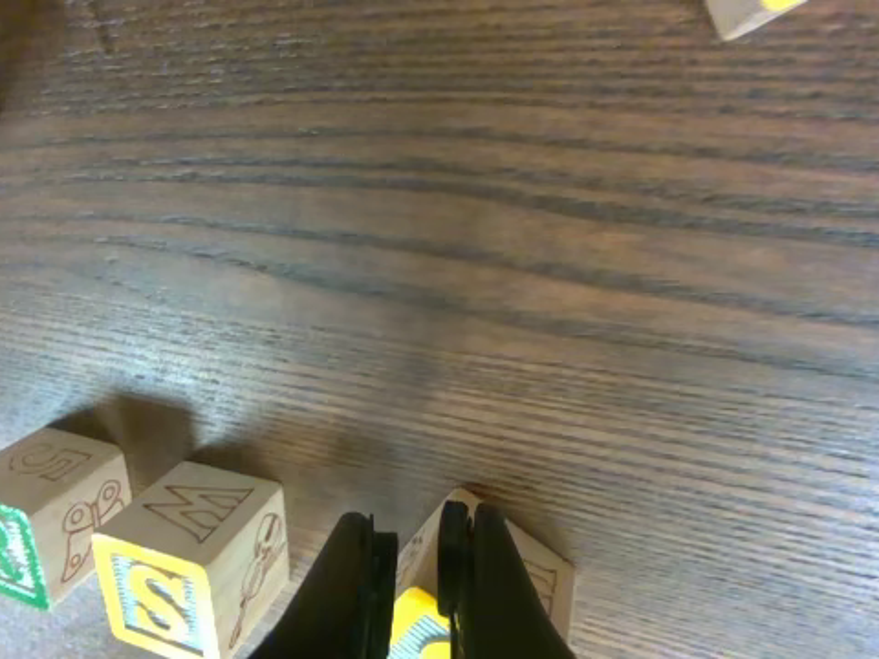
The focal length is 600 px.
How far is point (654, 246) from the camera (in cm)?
9.7
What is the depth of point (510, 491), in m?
0.121
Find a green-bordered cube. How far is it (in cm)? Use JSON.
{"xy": [30, 502], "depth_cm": 13.8}
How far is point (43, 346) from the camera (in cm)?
16.0
